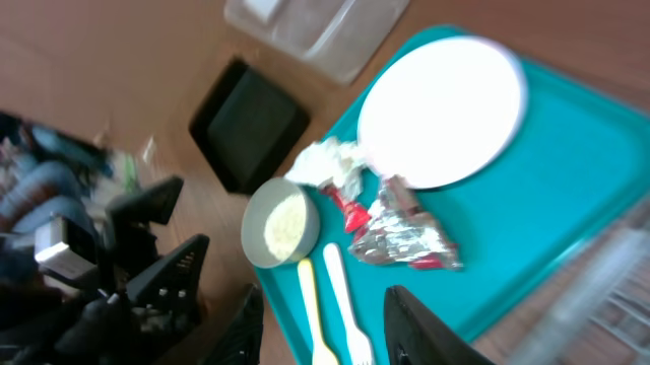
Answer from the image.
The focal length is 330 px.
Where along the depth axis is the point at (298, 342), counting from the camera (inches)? Roughly 15.9 inches
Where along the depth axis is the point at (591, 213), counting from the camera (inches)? Roughly 10.9 inches
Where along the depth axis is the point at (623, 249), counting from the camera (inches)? Roughly 7.3 inches
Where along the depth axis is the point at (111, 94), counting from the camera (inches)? Roughly 30.1 inches
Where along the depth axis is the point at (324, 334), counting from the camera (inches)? Roughly 15.5 inches
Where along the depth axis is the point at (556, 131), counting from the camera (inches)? Roughly 12.3 inches
